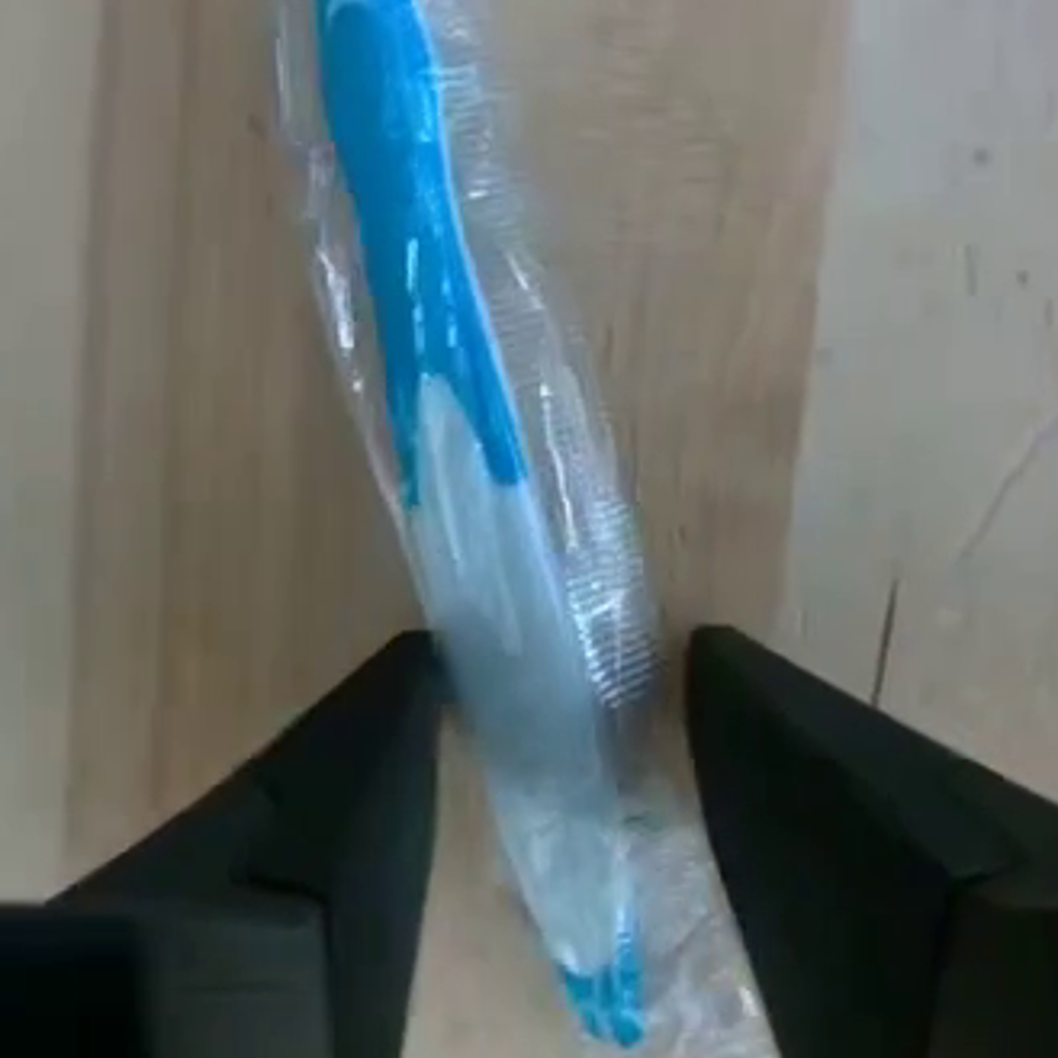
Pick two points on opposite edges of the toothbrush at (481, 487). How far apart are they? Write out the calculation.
Actual span ≈ 1.2 cm
Edge pixels: (403, 508), (531, 475)
Span in pixels = √((531 − 403)² + (508 − 475)²) = 132 px
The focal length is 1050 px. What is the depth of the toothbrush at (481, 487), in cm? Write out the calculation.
Depth = focal length × actual span ÷ span in pixels = 1050 × 1.2 ÷ 132 = 9.5 cm
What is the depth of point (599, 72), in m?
0.092
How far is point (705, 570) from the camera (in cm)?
9.6
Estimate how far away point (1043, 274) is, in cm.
9.2
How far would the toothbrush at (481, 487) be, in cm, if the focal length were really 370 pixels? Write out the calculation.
Depth = focal length × actual span ÷ span in pixels = 370 × 1.2 ÷ 132 = 3.4 cm
